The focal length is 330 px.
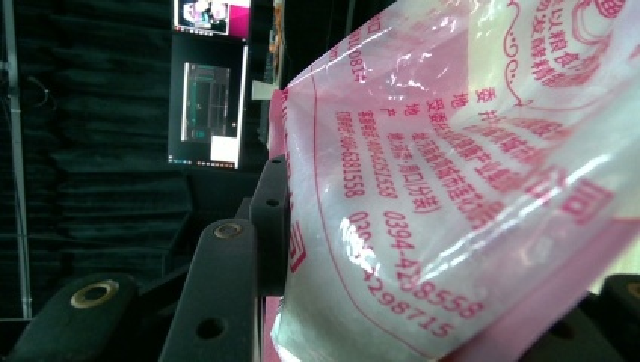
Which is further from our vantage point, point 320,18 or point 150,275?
point 150,275

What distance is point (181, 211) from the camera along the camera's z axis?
1.983m

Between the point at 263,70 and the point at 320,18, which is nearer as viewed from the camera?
the point at 320,18

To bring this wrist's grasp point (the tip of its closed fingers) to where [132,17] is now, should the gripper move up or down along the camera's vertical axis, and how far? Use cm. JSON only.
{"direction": "up", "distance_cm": 88.8}

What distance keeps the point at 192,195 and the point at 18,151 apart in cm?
99.2

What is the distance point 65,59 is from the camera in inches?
69.58

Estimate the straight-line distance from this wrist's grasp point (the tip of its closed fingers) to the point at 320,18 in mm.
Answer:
1255

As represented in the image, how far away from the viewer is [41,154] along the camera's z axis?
185.4 centimetres

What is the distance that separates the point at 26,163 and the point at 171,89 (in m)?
1.022

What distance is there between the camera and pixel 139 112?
1855mm

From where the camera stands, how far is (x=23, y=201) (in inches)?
74.45

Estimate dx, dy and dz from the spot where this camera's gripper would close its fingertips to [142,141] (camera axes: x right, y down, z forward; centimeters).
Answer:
(-103.7, -23.6, 177.6)

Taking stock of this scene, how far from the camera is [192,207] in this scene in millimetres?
1951

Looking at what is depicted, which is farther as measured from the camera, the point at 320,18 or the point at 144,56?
the point at 144,56

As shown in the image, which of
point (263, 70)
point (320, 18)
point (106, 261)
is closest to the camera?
point (320, 18)

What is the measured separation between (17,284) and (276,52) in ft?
7.086

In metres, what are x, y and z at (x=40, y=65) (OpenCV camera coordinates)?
(-1.519, -0.628, 1.762)

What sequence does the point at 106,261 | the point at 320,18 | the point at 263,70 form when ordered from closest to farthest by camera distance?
the point at 320,18 < the point at 263,70 < the point at 106,261

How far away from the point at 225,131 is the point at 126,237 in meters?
0.960

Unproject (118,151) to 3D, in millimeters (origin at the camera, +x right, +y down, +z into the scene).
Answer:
(-1170, -173, 1889)

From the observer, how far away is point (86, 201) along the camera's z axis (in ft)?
6.330

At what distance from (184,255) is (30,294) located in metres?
1.234

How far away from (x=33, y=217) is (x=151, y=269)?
732 mm

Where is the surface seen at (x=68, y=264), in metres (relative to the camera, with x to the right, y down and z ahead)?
(-1.547, 0.513, 1.997)

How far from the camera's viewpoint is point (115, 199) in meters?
1.941

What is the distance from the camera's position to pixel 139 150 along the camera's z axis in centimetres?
189.6
